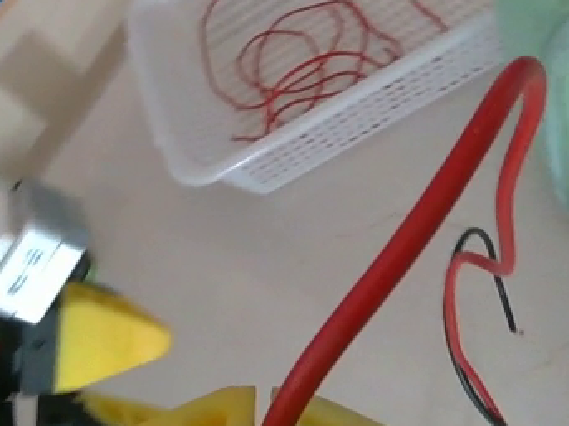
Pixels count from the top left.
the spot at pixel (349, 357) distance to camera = 0.49 m.
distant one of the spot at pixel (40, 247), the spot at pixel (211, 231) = The spot at pixel (211, 231).
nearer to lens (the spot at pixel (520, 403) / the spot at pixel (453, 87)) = The spot at pixel (520, 403).
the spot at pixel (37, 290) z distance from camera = 0.23 m.
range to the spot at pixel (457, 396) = 0.45 m.
